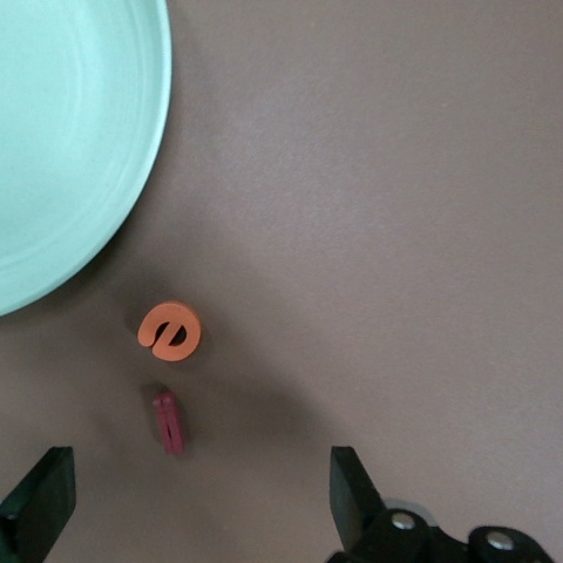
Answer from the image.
What's the horizontal offset of the green plate at x=9, y=116 from the tool tip in this view, in meters? Just the number. Count left as positive. 0.080
How far do you have to raise or lower the gripper, in its own frame, to point straight at the green plate at x=9, y=116, in meters? Just the number. Use signs: + is down. -0.129
How much more must the gripper move forward for its fingers to be level with the green plate at x=9, y=116, in meters? Just the number. 0.031
